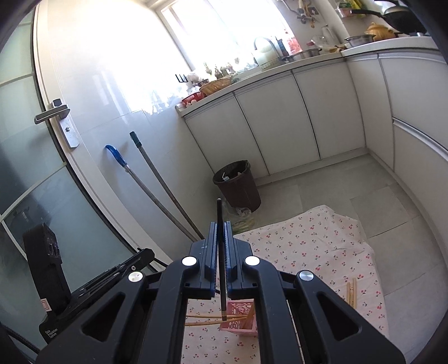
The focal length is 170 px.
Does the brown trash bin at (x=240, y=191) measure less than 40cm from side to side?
Yes.

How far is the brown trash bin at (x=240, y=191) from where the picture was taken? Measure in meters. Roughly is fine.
The camera is 1.05m from the brown trash bin at (x=240, y=191).

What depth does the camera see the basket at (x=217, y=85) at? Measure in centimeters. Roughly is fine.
Approximately 106cm.

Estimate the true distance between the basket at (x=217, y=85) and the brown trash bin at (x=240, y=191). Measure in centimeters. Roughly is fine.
roughly 75cm

